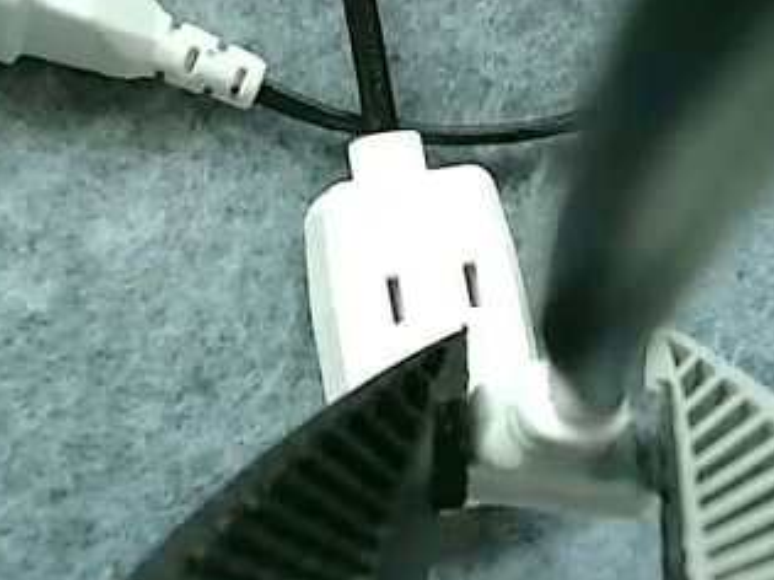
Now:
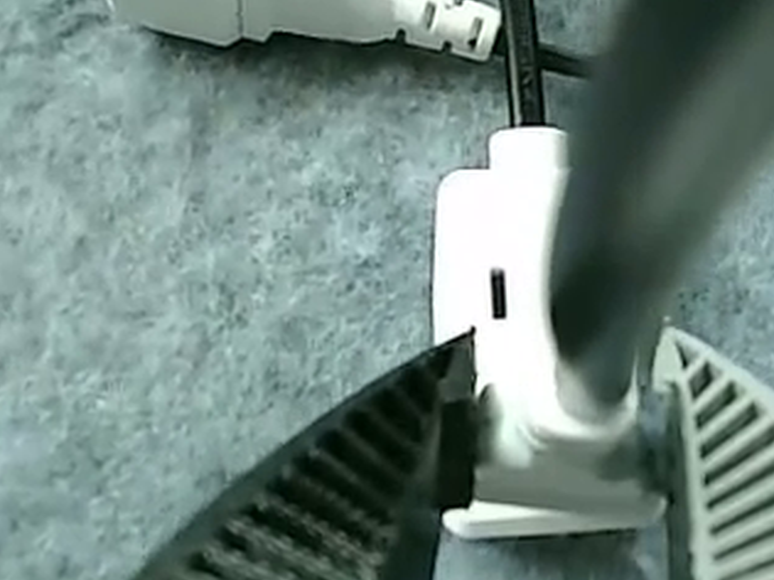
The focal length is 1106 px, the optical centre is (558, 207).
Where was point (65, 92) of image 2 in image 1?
out of view
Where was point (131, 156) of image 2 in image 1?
out of view
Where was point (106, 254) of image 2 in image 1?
out of view
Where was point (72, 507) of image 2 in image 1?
out of view
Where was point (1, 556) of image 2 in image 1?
out of view
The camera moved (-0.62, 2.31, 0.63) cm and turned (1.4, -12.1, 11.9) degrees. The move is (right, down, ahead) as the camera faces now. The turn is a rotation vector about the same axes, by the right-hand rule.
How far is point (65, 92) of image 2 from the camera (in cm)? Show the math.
In image 1: out of view, so can't triangulate
Depth by eye ≈ 17.0 cm
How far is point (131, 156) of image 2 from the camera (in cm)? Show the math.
In image 1: out of view, so can't triangulate
Depth by eye ≈ 16.7 cm
